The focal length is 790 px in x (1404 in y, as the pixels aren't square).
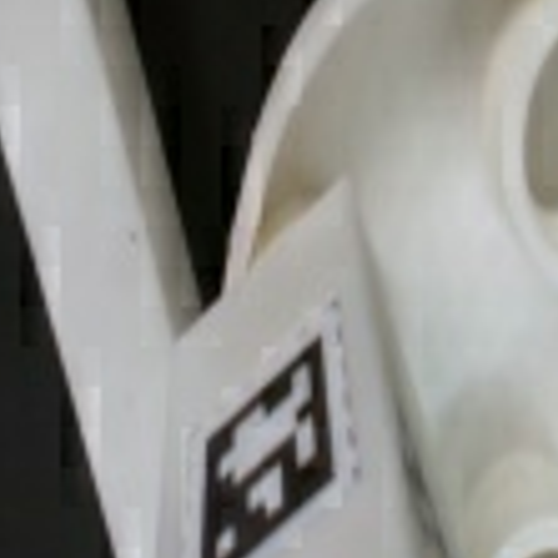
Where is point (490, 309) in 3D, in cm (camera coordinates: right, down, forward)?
(4.5, 0.4, 16.6)

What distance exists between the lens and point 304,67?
143 millimetres

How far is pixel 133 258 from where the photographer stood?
14.6 cm

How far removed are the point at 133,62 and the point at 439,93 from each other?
63 millimetres

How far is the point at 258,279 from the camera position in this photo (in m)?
0.14

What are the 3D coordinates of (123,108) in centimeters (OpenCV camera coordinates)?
(-2.9, -1.8, 14.9)

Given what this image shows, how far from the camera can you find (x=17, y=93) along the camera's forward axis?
14.3 cm

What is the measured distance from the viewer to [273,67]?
6.73 inches

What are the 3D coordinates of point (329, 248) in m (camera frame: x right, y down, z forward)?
(0.008, -0.003, 0.126)

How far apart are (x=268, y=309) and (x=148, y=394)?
32 millimetres

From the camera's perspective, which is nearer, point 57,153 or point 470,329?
point 57,153

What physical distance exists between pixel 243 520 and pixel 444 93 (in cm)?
7.7

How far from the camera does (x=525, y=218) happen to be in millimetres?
146

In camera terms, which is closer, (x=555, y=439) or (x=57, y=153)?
(x=57, y=153)

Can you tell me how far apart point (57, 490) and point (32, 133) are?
0.192 feet

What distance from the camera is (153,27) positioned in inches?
6.71

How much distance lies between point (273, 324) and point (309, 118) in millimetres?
36

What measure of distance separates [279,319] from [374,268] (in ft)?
0.05

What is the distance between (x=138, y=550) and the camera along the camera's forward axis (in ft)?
0.50

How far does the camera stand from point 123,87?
152 mm

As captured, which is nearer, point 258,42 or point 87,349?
point 87,349
